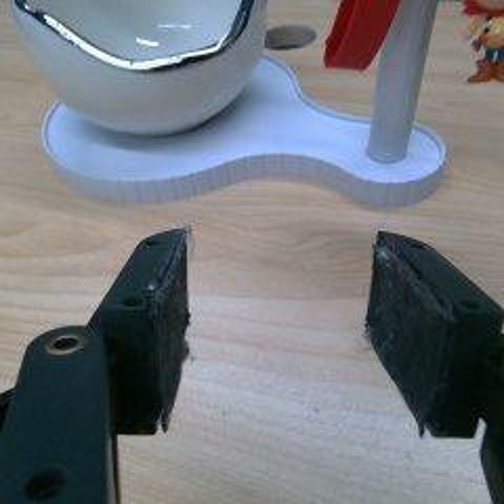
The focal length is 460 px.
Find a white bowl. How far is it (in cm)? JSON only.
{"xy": [145, 61], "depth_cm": 21.3}
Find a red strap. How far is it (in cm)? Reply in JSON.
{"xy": [343, 51], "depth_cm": 17.7}
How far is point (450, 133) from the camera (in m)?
0.27
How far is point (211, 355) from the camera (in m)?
0.18
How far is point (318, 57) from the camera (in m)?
0.35
